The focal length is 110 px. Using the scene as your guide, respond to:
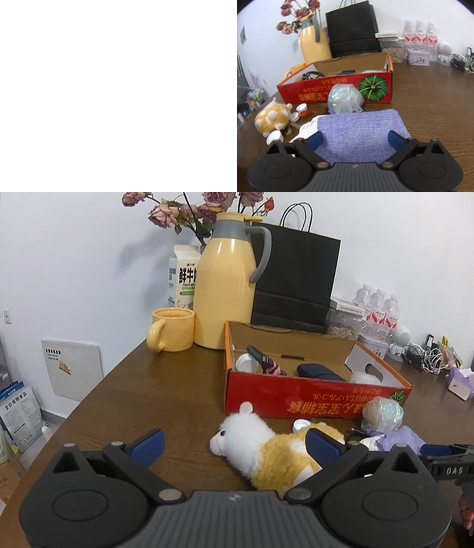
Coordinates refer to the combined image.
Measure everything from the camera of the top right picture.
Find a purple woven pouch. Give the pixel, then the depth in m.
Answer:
(360, 127), 0.158 m

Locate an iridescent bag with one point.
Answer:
(345, 99)

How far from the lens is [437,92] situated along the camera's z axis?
0.230 metres

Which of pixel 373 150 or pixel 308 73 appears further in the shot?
pixel 308 73

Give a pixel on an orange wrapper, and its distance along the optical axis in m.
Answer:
[306, 113], 0.233 m

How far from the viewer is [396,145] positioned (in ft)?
0.353

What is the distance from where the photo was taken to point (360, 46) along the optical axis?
0.481 m

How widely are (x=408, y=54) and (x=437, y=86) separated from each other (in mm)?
236

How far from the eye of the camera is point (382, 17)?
436 millimetres

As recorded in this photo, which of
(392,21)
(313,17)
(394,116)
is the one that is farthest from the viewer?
(392,21)

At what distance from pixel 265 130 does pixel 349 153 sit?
0.196m

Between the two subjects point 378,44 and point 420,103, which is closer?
point 420,103

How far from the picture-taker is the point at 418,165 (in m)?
0.049

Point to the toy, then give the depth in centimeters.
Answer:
[272,118], 17.5 centimeters

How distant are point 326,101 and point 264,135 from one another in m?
0.185

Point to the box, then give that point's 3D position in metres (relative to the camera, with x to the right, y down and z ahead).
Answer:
(320, 89), at (-0.079, -0.040, 0.241)

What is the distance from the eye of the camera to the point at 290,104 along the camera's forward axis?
0.220m

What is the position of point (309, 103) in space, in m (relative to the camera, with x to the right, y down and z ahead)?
(-0.126, -0.008, 0.283)

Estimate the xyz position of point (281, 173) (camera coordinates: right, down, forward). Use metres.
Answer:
(-0.039, 0.035, 0.040)

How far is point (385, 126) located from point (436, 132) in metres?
0.091

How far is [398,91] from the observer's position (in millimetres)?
261

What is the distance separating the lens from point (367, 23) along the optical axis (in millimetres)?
395
